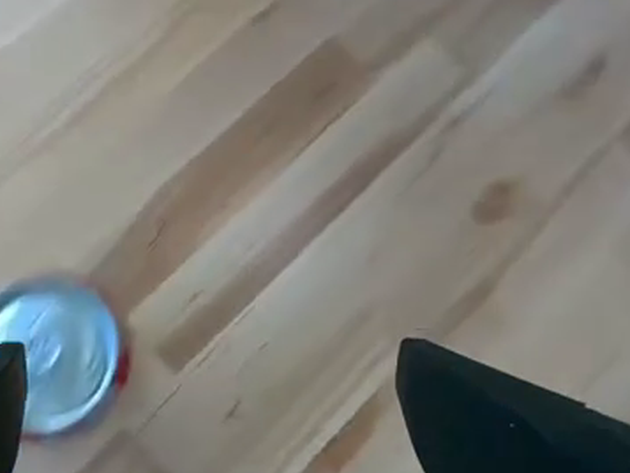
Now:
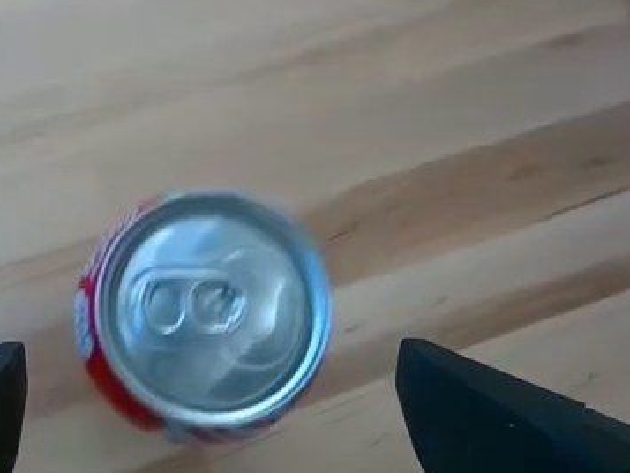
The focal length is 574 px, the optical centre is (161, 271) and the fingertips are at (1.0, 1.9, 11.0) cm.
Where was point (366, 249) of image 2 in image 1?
[181, 236]
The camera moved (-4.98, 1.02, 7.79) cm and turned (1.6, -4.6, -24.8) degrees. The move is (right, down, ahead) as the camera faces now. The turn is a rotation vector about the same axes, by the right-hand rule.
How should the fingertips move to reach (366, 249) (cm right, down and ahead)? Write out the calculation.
In image 1: (181, 236)
Lens distortion: small
Corrected for the turn = (181, 236) rotated by (-1.6, 4.6, 24.8) degrees = (235, 273)
Parallax in x = 235 - 366 = -131 px
Pixels from centre = 235 - 161 = 74 px
Depth = (focal length · move right - pixels from centre · move ahead) / parallax = (574 · (-4.98) - 74 · 7.79) / (-131) = (-2858.52 - 576.46) / (-131) = -3434.98 / (-131) = 26.2 cm
Right of the camera = (x - centre x) · depth / focal length = (366 - 161) · 26.2 / 574 = 9.4 cm
Down from the camera = (y - centre y) · depth / focal length = (249 - 271) · 26.2 / 574 = -1.0 cm
Offset = (right, down, depth) - fingertips = (9.4, -1.0, 26.2) - (1.0, 1.9, 11.0) = (8.4, -2.9, 15.2) cm
Between the fingers? no
